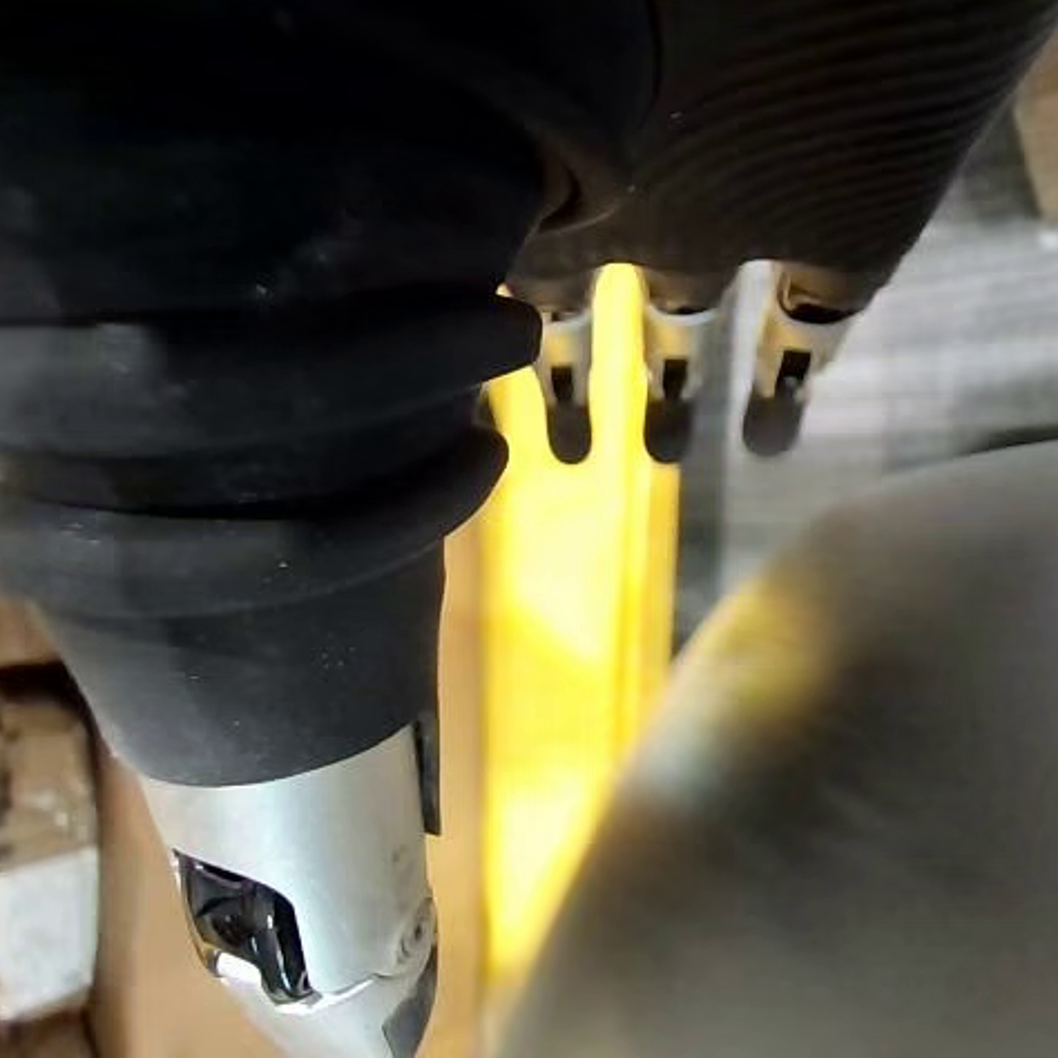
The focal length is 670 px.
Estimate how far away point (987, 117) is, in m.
0.070
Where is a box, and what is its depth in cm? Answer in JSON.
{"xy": [18, 784], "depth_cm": 40.8}
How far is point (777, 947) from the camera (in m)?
0.094
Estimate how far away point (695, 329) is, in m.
0.142
